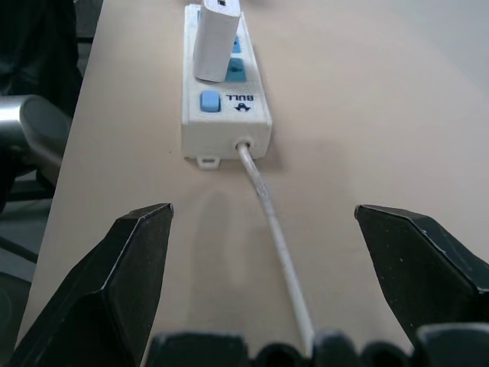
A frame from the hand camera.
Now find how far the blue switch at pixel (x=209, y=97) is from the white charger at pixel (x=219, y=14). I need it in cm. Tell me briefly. Straight line: 4.4 centimeters.
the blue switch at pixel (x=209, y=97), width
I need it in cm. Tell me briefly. Just about 1.1 centimeters.
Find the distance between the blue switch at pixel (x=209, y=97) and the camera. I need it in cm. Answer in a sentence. It's about 18.0 centimeters away.
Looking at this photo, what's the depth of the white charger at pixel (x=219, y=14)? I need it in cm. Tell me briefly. About 16.3 centimeters.
